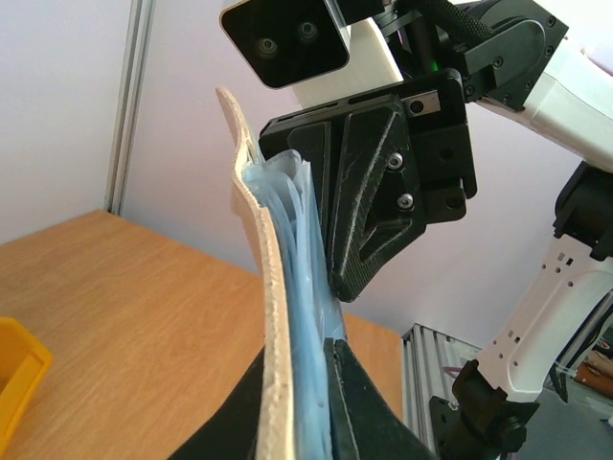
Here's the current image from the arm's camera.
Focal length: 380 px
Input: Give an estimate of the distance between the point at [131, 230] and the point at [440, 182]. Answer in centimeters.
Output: 74.8 centimeters.
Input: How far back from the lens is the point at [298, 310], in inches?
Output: 3.4 inches.
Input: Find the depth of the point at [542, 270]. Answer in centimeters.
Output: 41.5 centimeters.
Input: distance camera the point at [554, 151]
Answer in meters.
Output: 0.655 meters.
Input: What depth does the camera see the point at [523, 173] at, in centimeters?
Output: 67.6 centimeters.
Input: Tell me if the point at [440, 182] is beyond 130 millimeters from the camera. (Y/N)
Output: Y.
